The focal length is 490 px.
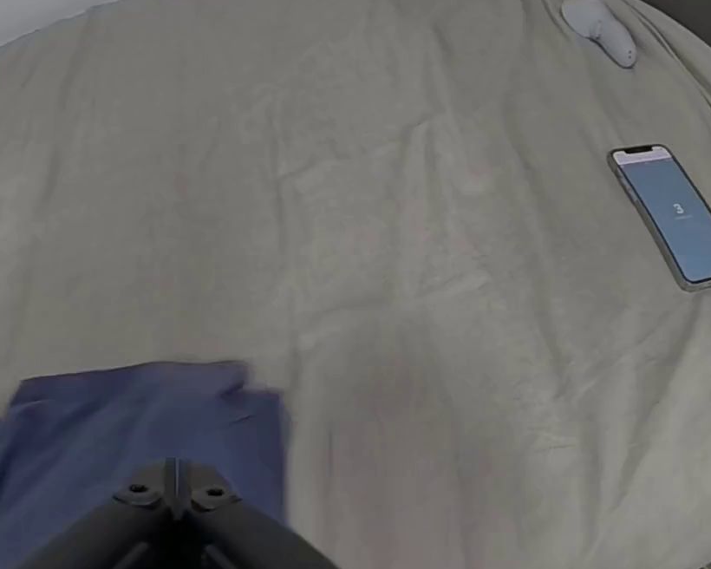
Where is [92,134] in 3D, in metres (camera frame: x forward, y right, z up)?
(0.486, -0.292, 0.175)

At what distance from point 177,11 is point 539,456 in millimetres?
816

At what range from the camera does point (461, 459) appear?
0.901ft

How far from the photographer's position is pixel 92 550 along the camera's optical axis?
2.56 inches

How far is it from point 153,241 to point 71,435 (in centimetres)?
17.4

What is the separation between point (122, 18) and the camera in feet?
2.467

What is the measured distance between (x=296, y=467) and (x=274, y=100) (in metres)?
0.370

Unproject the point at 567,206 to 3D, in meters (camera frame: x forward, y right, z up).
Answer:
(0.384, 0.175, 0.058)

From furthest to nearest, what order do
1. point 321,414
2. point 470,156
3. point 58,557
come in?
point 470,156
point 321,414
point 58,557

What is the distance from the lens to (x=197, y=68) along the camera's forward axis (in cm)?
55.5

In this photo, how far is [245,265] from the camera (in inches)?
14.18

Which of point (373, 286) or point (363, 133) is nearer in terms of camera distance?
point (373, 286)

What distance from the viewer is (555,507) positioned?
0.838ft

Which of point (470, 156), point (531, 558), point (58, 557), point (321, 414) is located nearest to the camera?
point (58, 557)

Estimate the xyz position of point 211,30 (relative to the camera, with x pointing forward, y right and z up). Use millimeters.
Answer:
(630, -186, 368)

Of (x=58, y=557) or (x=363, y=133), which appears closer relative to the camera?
(x=58, y=557)

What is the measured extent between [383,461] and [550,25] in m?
0.544

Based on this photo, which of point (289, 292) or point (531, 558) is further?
point (289, 292)

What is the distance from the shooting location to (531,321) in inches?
12.80

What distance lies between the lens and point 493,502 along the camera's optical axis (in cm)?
25.9

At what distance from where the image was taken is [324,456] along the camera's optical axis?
10.88 inches

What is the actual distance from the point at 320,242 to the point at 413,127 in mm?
157

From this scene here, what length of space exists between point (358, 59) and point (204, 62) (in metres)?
0.199
